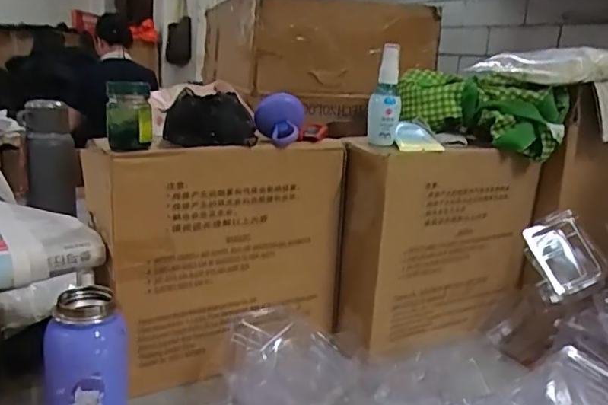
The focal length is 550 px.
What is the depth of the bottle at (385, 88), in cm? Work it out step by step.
Opposite edges: (387, 43), (381, 146)
True span ≈ 12.7 cm
Span in pixels = sqrt((387 - 381)^2 + (146 - 43)^2) = 103 px
Depth = focal length * true span / span in pixels = 550 * 12.7 / 103 = 67.8 cm
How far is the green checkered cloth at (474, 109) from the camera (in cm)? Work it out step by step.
Opposite edges: (400, 95), (564, 125)
True span ≈ 22.4 cm
Span in pixels = sqrt((564 - 400)^2 + (125 - 95)^2) = 167 px
Depth = focal length * true span / span in pixels = 550 * 22.4 / 167 = 73.8 cm
